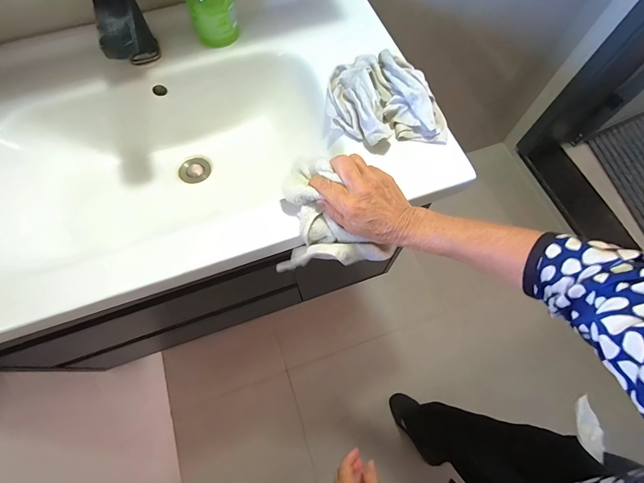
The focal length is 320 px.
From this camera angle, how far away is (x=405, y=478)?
0.952 metres

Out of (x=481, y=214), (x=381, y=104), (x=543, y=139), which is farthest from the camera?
(x=481, y=214)

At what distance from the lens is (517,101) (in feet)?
4.013

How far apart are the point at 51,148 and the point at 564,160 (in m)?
1.598

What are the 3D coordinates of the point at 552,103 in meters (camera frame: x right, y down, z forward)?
(0.838, -0.501, 1.153)

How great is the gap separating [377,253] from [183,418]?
985 millimetres

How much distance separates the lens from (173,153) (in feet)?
1.947

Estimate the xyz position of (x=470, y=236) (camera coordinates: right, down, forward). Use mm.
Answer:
(158, -5, 339)

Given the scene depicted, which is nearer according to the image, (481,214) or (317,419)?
(317,419)

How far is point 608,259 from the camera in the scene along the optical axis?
265mm

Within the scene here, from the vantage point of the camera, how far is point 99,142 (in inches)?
20.67

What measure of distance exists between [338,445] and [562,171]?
1.322 meters

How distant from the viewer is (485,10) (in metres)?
1.135

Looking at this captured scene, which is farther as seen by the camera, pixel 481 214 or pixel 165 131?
pixel 481 214

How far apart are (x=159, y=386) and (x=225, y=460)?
0.324 metres

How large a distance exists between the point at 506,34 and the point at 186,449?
177.1 cm

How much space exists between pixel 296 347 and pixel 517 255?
2.998ft

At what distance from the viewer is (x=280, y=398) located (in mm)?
1062

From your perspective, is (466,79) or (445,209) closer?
(466,79)

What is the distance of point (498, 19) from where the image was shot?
44.71 inches

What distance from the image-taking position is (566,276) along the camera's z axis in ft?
0.936

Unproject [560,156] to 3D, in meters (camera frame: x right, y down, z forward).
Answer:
(0.952, -0.339, 1.269)

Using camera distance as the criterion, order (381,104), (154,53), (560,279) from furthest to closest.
(154,53), (381,104), (560,279)
